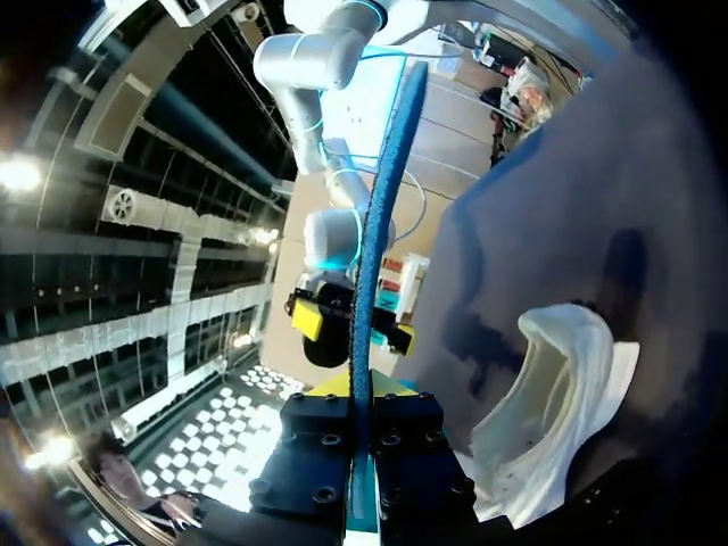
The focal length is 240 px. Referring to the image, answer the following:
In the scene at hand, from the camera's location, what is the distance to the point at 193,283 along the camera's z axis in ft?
16.77

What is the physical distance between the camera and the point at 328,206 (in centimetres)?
213.6

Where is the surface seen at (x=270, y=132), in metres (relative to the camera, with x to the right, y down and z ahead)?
(-2.379, -3.763, 5.051)

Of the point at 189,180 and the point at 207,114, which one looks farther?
the point at 189,180

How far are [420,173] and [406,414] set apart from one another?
2.36m

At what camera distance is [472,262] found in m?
0.55

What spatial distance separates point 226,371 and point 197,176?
20.242 feet

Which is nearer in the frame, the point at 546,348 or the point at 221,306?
the point at 546,348

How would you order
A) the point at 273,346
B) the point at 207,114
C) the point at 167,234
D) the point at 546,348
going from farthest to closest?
the point at 167,234
the point at 207,114
the point at 273,346
the point at 546,348

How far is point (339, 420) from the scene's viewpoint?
0.225 ft

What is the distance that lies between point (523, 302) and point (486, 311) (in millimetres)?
112

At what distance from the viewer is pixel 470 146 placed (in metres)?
2.07

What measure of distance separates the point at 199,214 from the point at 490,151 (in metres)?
5.78

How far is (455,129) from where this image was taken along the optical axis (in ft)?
6.66

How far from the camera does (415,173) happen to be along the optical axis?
2.11 meters

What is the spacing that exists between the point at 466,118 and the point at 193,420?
28.297 feet

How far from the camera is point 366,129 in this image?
5.277ft

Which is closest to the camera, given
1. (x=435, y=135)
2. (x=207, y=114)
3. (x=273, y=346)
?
(x=435, y=135)

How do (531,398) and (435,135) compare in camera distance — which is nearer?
(531,398)

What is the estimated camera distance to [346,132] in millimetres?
1645

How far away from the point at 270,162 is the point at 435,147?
4.94m

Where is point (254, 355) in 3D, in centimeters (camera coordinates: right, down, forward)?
(-370.9, 264.2, 737.1)

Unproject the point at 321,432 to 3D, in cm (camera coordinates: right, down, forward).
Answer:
(-1.4, 5.2, 6.8)
